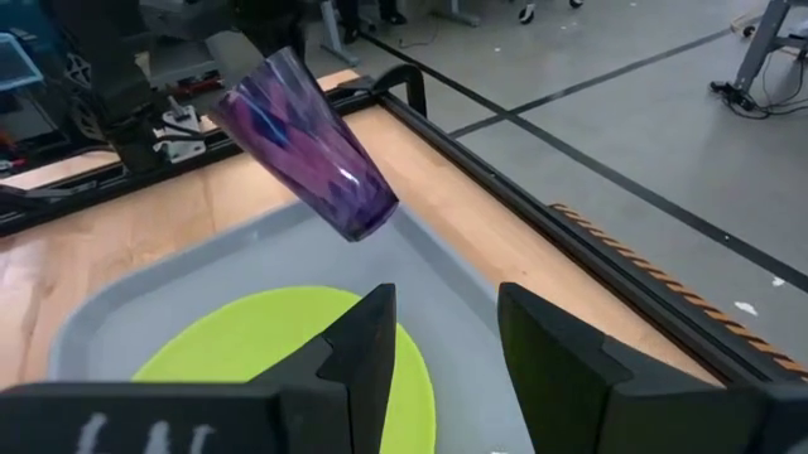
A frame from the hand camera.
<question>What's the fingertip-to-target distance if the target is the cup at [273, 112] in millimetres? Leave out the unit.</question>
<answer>251</answer>
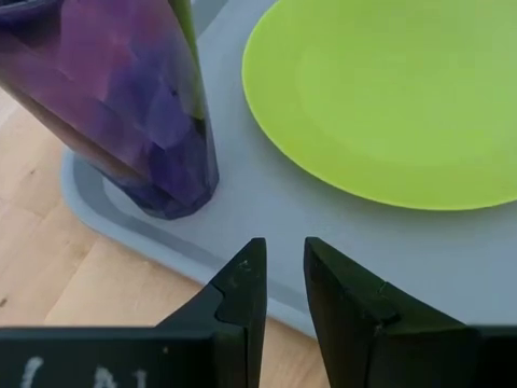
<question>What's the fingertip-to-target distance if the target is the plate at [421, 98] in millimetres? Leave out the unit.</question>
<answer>205</answer>
